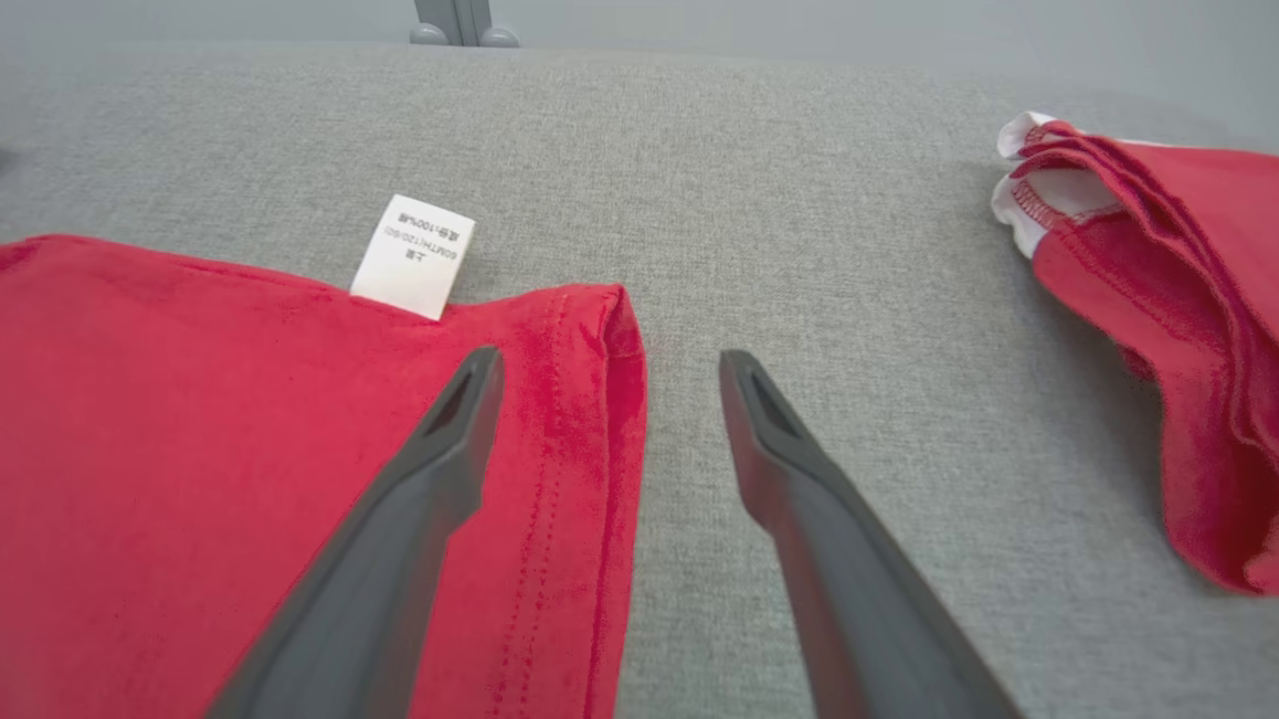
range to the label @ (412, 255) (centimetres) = 15.7
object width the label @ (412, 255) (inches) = 1.0
